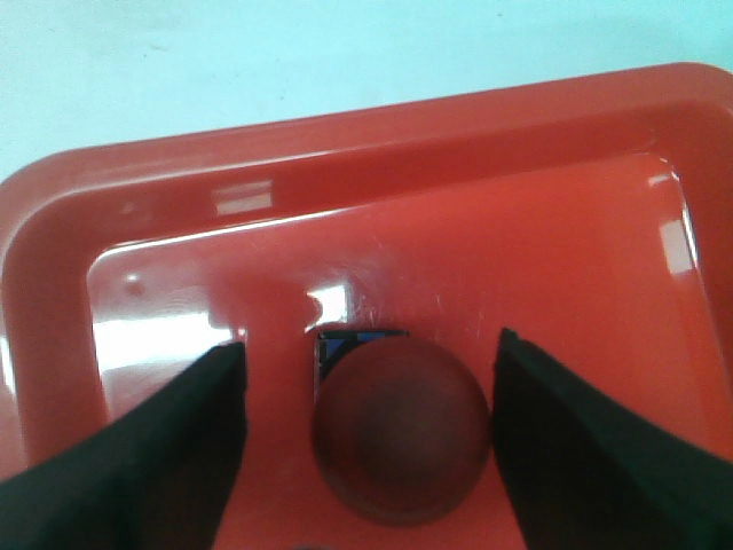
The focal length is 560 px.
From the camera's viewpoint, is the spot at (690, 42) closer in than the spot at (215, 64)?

No

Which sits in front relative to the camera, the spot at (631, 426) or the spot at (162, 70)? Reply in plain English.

It's the spot at (631, 426).

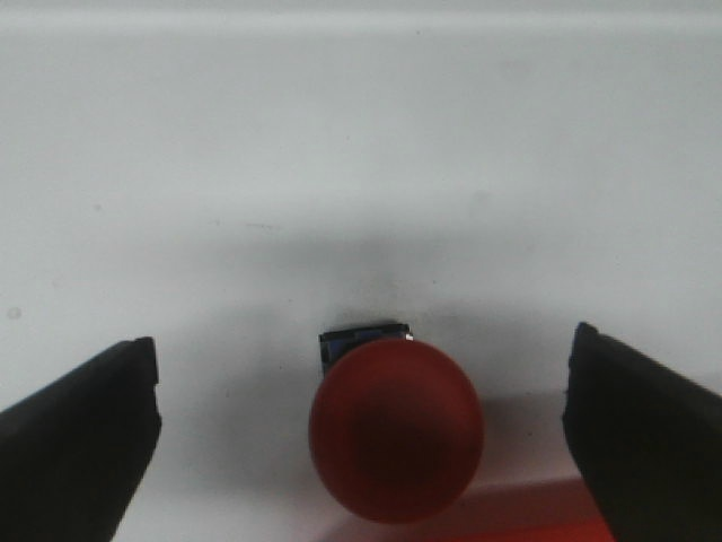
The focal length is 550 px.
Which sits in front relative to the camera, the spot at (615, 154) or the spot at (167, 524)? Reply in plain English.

It's the spot at (167, 524).

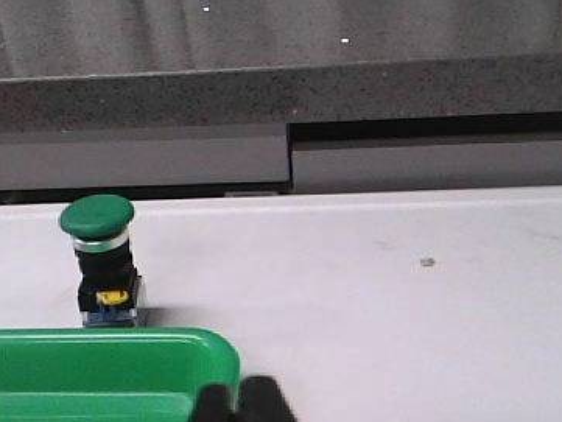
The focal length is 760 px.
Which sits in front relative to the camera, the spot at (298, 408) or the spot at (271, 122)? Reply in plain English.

It's the spot at (298, 408).

